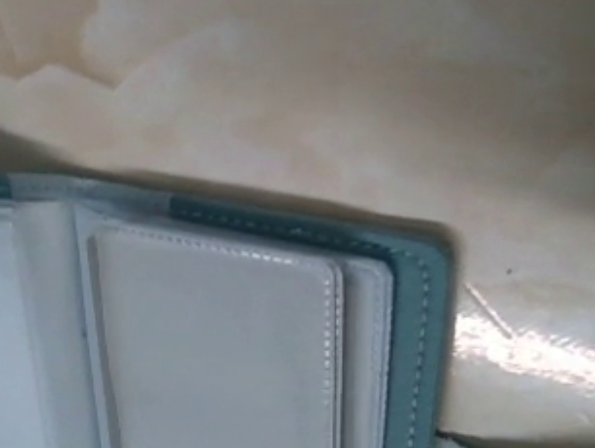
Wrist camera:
Q1. depth from camera for point (x=86, y=355)
A1. Maybe 0.172 m.

Q2. How far into the scene is point (x=350, y=320), counting from the camera?
A2. I'd estimate 0.141 m.

Q3. Taking 0.06 m as the threshold, is point (x=183, y=24) beyond it from the camera?
A3. Yes

Q4. How far is point (x=4, y=147) beyond point (x=172, y=108) as seen from the camera?
A4. Around 0.024 m deeper.

Q5. the camera and point (x=337, y=191) less than 0.35 m apart?
A5. Yes

Q6. From the camera, how far is point (x=535, y=186)?
A6. 0.126 m or so.

